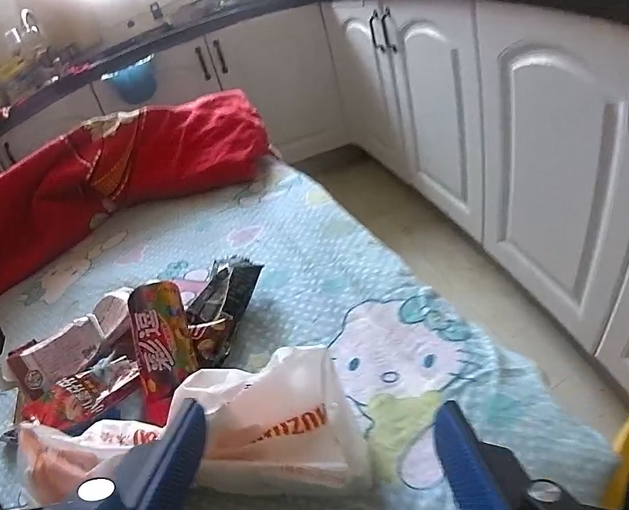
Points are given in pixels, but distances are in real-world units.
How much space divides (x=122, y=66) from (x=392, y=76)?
34.12 inches

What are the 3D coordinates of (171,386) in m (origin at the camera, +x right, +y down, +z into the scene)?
(-0.075, 0.067, 0.199)

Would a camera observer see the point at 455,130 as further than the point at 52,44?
No

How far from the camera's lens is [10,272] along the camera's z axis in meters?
0.40

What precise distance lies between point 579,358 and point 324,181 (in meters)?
1.12

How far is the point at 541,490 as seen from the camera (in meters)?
0.07

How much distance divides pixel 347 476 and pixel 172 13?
189.2 cm

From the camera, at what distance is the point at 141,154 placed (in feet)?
1.47

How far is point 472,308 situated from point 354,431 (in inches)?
34.72

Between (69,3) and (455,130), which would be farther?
(69,3)

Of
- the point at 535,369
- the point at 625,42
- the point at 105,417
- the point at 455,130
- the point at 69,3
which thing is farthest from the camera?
the point at 69,3

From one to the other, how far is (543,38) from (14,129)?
5.042ft

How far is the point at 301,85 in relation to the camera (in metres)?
1.43

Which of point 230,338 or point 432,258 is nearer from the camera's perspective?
point 230,338

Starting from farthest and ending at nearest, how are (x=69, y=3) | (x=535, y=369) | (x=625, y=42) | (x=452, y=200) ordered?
1. (x=69, y=3)
2. (x=452, y=200)
3. (x=625, y=42)
4. (x=535, y=369)

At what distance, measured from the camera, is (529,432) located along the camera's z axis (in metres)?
0.16

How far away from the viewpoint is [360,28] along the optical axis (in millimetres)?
1109

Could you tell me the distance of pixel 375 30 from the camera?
1034 millimetres

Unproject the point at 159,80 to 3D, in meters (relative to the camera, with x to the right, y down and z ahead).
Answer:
(-0.519, -0.604, 1.250)

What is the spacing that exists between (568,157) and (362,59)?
0.81m

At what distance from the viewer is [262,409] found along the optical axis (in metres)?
0.15

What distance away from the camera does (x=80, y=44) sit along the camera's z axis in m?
1.49

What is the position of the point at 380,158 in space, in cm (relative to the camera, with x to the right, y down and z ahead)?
(22.9, -34.3, 142.3)
